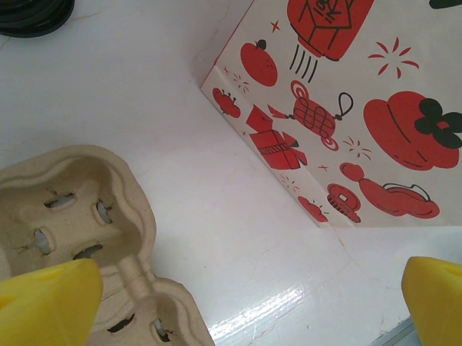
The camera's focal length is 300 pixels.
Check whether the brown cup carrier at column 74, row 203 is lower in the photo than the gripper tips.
no
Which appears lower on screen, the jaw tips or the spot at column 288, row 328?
the spot at column 288, row 328
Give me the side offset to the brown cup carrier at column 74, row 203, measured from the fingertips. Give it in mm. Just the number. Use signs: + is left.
+140
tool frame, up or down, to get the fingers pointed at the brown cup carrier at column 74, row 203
down
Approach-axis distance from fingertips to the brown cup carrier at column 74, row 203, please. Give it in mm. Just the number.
131
